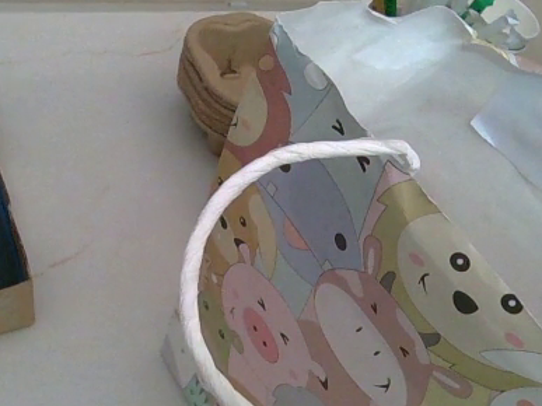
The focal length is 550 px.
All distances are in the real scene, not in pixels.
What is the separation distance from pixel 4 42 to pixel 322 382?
1.504 feet

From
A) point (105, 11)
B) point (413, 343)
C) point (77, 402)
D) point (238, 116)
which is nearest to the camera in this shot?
point (413, 343)

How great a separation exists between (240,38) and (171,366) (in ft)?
0.956

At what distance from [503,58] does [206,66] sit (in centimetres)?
26.6

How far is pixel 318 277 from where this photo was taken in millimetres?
195

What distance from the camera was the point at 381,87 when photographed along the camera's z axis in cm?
24.9

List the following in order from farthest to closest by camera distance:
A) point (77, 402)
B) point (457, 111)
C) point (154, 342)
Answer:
point (154, 342) → point (77, 402) → point (457, 111)

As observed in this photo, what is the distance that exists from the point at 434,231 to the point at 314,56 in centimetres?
10.0

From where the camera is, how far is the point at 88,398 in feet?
1.125

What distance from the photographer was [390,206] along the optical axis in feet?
0.529

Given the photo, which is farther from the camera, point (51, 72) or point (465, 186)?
point (51, 72)

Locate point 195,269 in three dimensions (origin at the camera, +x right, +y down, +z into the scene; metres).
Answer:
(-0.016, 0.015, 0.119)

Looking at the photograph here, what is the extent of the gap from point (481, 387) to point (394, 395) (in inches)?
1.41

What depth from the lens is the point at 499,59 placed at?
0.237 m

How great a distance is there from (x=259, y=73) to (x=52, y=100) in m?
0.351

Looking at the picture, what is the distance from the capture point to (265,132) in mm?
203

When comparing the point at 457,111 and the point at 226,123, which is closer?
the point at 457,111

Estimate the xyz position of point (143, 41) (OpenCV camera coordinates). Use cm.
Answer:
(-13.1, -16.5, 57.9)

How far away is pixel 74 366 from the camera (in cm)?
35.3

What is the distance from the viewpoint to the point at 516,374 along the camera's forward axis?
14.2cm

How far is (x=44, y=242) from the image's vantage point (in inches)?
15.77

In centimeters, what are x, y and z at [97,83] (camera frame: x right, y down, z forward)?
(-16.2, -11.1, 52.0)

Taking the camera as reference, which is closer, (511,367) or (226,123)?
(511,367)
